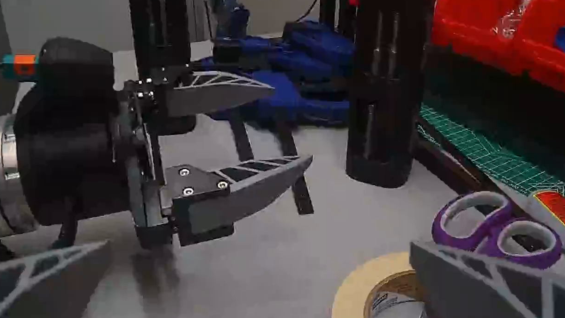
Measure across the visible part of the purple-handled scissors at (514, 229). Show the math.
True span ~ 7.7 cm
Edge pixels: (439, 210), (560, 241)
Span in the image = sqrt((560 - 439)**2 + (241 - 210)**2) = 125 px
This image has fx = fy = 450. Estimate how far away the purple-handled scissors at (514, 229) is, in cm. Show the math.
Depth = focal length * true span / span in the image = 450 * 7.7 / 125 = 27.7 cm
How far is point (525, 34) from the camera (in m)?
0.369
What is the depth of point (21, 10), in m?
2.012
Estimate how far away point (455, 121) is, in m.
0.506
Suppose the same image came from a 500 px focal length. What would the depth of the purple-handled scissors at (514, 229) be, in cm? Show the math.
Depth = focal length * true span / span in the image = 500 * 7.7 / 125 = 30.8 cm
